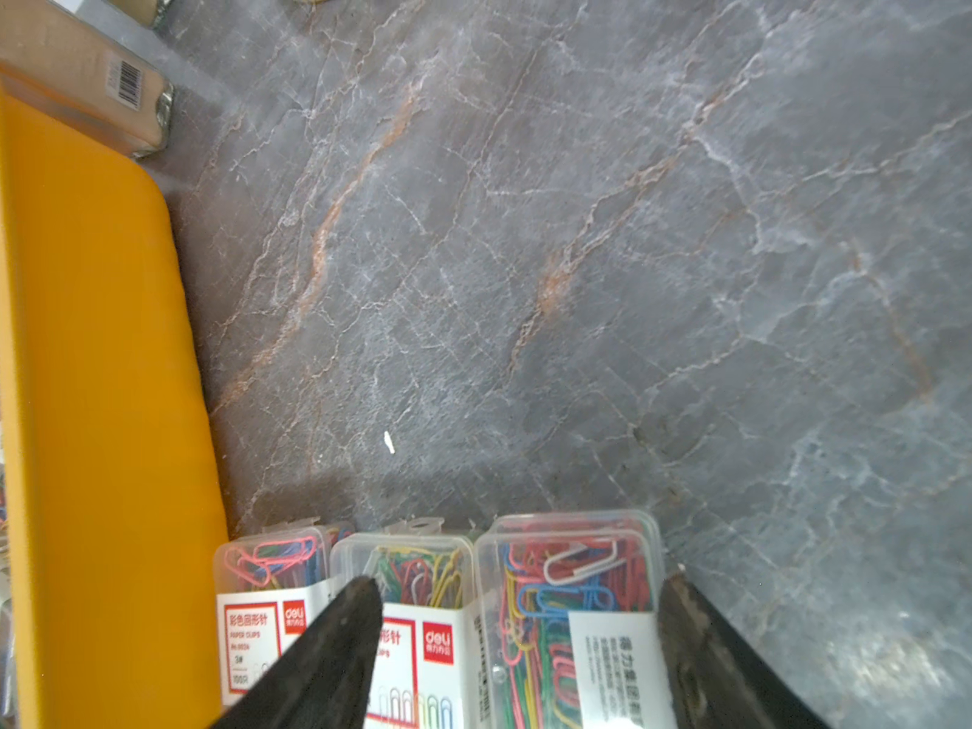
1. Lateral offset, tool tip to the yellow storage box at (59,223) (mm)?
185mm to the left.
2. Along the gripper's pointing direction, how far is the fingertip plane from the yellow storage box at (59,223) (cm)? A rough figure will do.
10cm.
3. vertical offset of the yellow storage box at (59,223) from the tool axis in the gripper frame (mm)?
62mm up.
